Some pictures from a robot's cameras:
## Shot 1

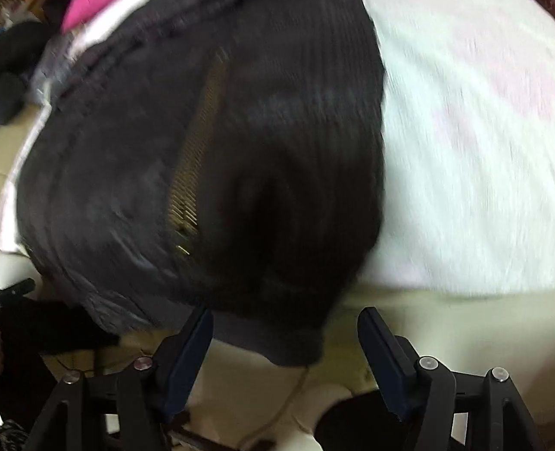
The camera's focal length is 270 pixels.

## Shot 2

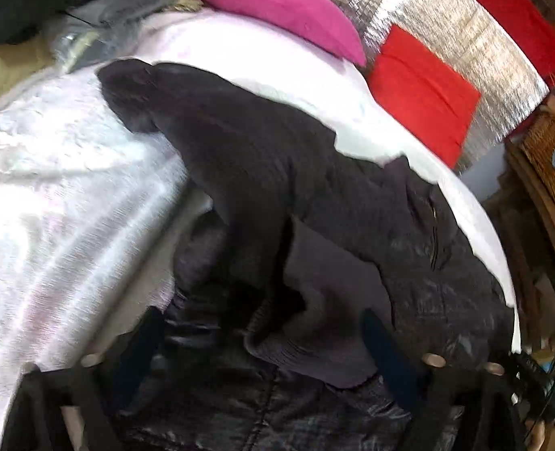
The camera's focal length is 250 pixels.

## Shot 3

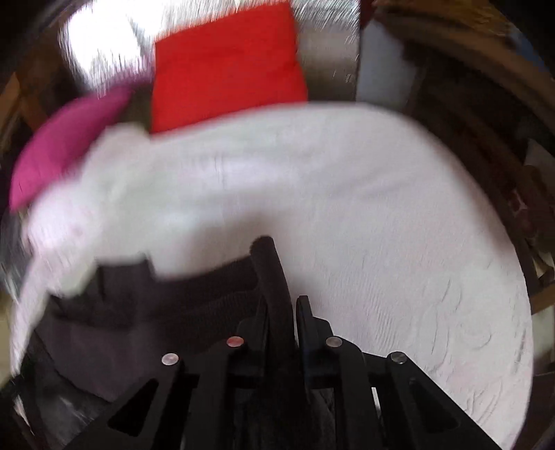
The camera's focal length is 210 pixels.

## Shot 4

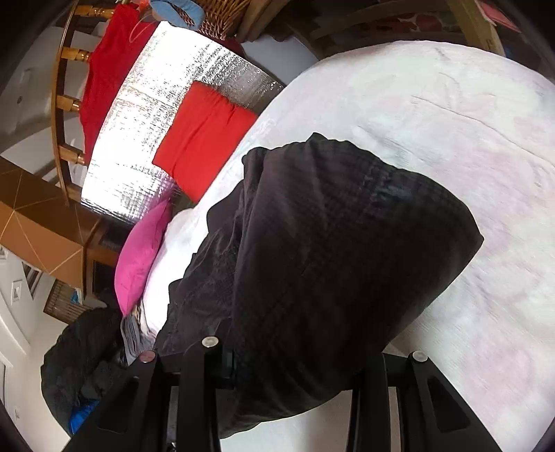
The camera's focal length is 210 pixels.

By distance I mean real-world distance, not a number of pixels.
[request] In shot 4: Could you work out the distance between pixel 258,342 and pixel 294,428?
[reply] 0.133 metres
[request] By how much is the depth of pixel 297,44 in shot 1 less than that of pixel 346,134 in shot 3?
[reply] 0.190 metres
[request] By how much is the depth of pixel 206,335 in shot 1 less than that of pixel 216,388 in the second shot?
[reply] 0.021 metres
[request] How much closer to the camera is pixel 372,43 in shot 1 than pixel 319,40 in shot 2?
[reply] 0.262 metres
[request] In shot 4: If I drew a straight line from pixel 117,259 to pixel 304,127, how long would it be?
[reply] 1.046 metres
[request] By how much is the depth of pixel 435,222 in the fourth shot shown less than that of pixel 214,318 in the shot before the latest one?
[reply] 0.092 metres
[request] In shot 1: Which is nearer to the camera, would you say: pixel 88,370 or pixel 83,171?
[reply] Pixel 83,171
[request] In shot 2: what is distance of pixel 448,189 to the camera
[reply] 0.472 metres
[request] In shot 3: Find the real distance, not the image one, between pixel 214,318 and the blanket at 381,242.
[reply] 0.171 metres
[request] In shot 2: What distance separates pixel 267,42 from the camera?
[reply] 0.386 metres
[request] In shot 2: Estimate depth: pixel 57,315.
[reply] 0.109 metres
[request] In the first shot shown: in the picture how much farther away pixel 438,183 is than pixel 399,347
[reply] 0.029 metres
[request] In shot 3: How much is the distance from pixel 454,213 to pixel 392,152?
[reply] 0.132 metres
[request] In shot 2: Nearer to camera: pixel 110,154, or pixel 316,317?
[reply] Pixel 316,317
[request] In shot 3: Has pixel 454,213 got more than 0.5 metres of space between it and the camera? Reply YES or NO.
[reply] NO
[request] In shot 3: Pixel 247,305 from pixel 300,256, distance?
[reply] 0.069 metres
